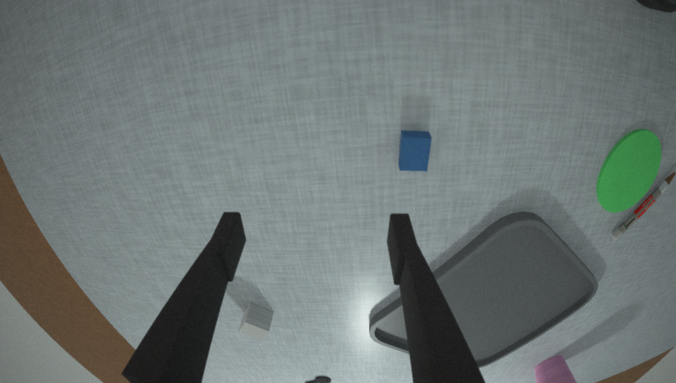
In the left-right direction, the tray at pixel (502, 289) is displaced from the claw by 19 cm right.
The side of the gripper that the block at pixel (414, 151) is on is the right.
The gripper's remaining advance to be level with the tray at pixel (502, 289) is 9 cm.
To reach the spot at pixel (285, 37), the hand has to go left.
Ignoring sideways offset, the key at pixel (320, 380) is ahead of the fingertips along the approach axis by 11 cm.
